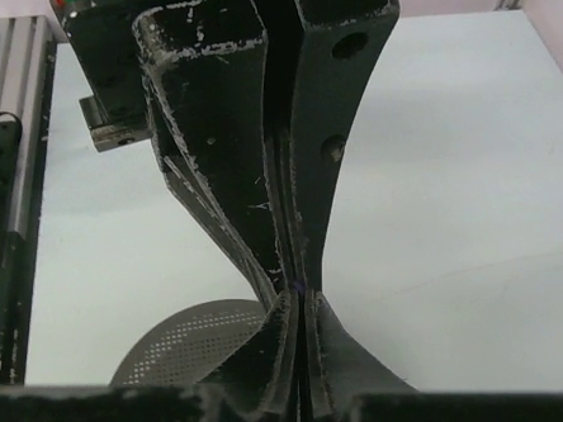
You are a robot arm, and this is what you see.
shallower of the spot at (280,327) and the spot at (214,230)	The spot at (280,327).
the spot at (275,126) to the spot at (304,20) depth separation	2.8 cm.
how much farther the spot at (393,131) is than the spot at (164,314)	14.0 cm.
depth reading for the spot at (419,349)	48.8 cm.
real distance the spot at (304,20) to the spot at (275,126)	3.2 cm.
the spot at (280,327) to the spot at (393,131) dist	56.9 cm.
